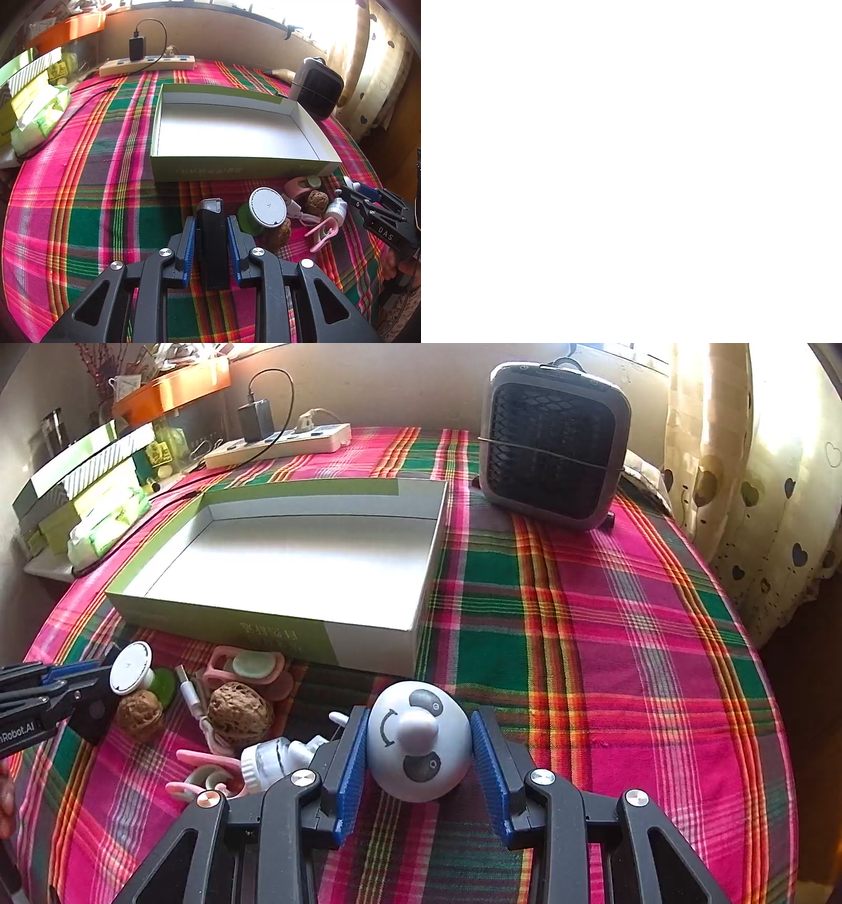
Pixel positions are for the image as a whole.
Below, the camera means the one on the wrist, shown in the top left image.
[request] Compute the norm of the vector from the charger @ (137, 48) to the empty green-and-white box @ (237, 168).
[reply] 38.7 centimeters
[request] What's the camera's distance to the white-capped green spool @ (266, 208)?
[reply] 11.5 centimeters
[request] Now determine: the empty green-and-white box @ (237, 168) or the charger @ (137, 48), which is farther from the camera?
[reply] The charger
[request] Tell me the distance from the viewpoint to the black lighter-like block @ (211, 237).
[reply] 9.7 centimeters
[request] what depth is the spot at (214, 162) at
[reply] 13.2 centimeters
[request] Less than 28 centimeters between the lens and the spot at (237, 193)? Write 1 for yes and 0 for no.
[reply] 1
